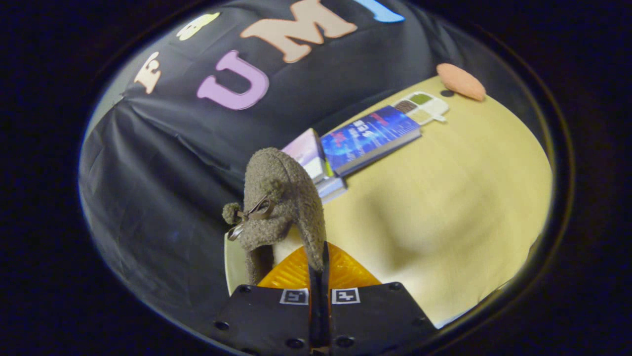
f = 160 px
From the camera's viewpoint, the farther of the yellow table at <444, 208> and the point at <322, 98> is the point at <322, 98>.
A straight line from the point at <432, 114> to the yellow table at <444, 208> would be 31.5cm long.
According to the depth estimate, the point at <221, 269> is 60.5cm from the camera.
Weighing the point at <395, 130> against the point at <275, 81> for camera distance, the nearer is the point at <395, 130>.
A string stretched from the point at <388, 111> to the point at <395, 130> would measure 11.7cm.
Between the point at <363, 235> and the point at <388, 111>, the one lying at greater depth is the point at <388, 111>.
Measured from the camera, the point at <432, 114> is 34.9cm away.
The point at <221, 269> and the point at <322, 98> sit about 107.2cm from each other.
